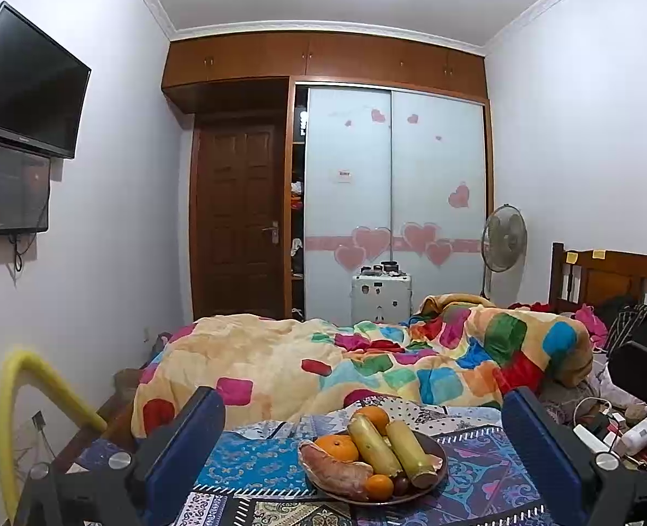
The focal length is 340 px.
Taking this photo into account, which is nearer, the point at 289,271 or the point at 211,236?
the point at 289,271

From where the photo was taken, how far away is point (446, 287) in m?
2.360

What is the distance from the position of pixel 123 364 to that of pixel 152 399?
1.244m

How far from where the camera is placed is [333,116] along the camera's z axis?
229.0 centimetres

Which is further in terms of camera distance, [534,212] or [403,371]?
[534,212]

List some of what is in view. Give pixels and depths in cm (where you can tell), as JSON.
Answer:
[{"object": "brown plate", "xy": [432, 455]}, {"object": "sweet potato", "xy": [336, 470], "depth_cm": 34.7}, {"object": "TV", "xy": [25, 84]}, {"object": "yellow foam tube", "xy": [7, 415]}, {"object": "colourful quilt", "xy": [363, 362]}]

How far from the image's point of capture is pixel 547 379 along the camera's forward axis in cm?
68.1

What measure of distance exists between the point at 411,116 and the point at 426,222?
32.48 inches

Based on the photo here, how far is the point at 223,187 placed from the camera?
2.833 metres

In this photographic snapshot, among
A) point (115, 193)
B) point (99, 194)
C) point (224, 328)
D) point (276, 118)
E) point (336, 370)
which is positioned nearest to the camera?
point (336, 370)

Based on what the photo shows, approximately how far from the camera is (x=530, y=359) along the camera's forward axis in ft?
2.354

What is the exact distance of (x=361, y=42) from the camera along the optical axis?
219.6 cm

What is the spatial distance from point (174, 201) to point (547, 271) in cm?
289.2

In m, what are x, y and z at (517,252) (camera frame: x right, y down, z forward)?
(1.221, -0.088, 1.874)

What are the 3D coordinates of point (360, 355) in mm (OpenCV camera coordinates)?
(113, 293, 1030)

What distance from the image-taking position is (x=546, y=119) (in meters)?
1.612

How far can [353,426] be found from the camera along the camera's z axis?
417mm

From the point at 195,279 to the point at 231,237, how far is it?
1.665ft
